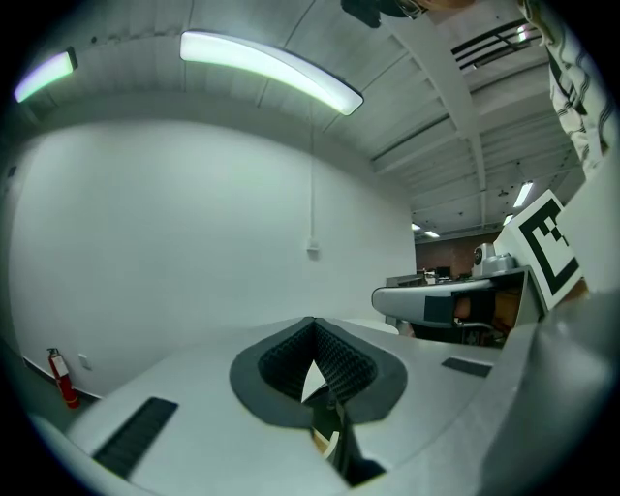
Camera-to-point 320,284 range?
About 1.086 m from the camera.

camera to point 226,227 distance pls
I'd say 0.797 m.

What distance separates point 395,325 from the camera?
I'd estimate 1.403 m.

